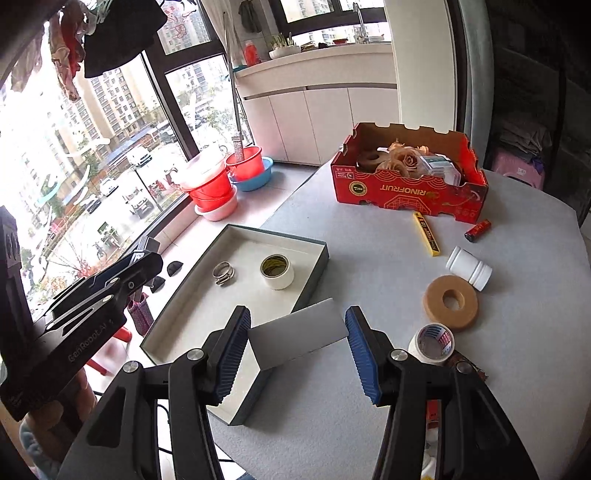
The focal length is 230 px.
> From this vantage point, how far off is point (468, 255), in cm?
Approx. 25.4 centimeters.
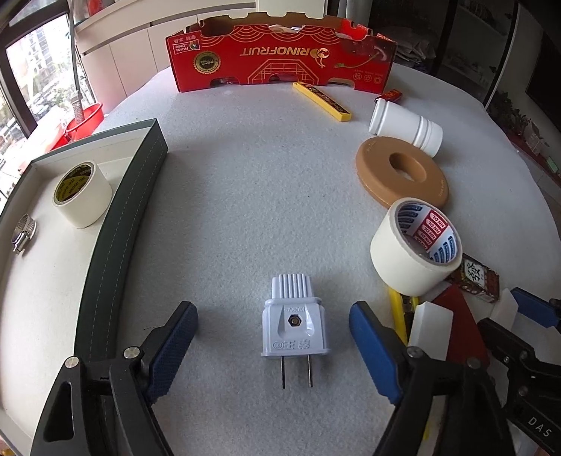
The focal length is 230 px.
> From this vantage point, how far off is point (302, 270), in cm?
Approx. 12.8 centimeters.
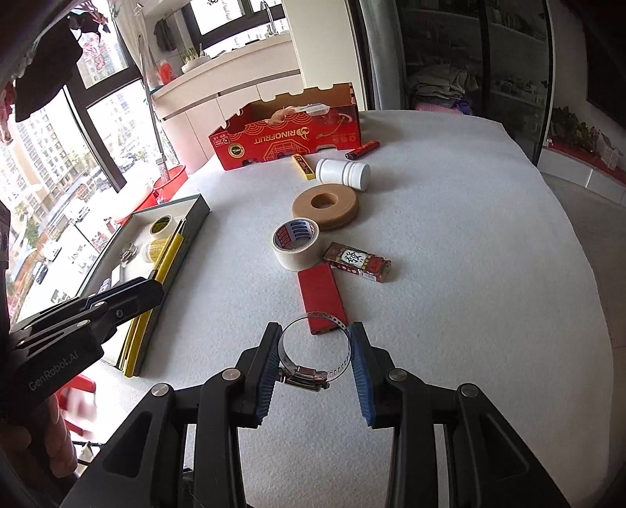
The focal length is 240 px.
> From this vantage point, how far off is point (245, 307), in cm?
Approx. 23.6 centimeters.
